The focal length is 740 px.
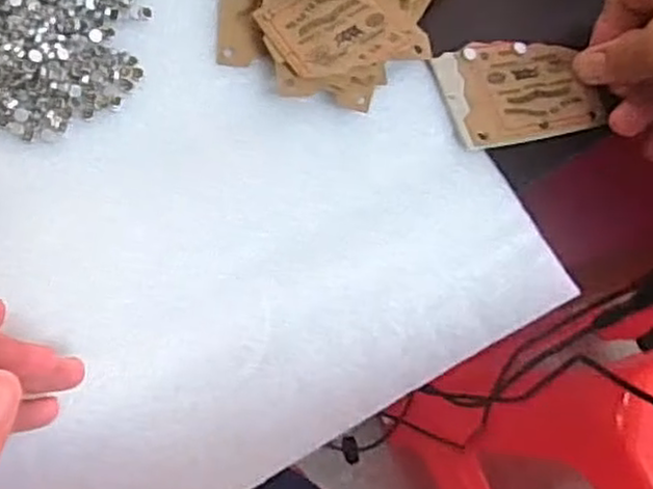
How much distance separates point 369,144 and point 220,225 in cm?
8.3

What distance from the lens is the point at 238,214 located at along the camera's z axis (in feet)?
1.142

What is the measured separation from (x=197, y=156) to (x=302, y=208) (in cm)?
5.6

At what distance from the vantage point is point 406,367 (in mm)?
347

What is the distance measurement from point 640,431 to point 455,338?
1.280ft

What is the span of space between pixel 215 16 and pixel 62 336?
17.6 centimetres

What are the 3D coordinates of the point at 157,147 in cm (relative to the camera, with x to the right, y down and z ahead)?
(-8.1, -4.6, 34.6)

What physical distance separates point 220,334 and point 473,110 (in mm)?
169

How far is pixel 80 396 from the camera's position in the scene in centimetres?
31.3

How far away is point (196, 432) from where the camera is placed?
0.321 m

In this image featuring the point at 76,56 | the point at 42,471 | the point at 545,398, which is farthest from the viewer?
the point at 545,398

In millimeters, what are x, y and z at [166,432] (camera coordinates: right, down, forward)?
(-69, 79, 319)

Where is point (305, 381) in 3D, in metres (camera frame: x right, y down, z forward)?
(-0.011, 0.058, 0.334)

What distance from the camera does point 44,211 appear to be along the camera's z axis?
32.6 cm

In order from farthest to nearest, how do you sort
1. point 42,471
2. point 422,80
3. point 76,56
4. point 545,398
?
point 545,398 → point 422,80 → point 76,56 → point 42,471

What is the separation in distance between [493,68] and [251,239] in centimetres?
16.0

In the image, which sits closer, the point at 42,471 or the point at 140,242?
the point at 42,471

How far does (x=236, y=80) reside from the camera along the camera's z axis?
1.181 feet

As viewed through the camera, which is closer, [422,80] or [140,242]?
[140,242]

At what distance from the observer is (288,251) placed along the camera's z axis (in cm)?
34.7

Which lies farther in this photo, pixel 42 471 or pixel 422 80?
pixel 422 80

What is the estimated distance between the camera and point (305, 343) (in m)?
0.337

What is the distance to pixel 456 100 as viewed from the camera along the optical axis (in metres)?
0.382
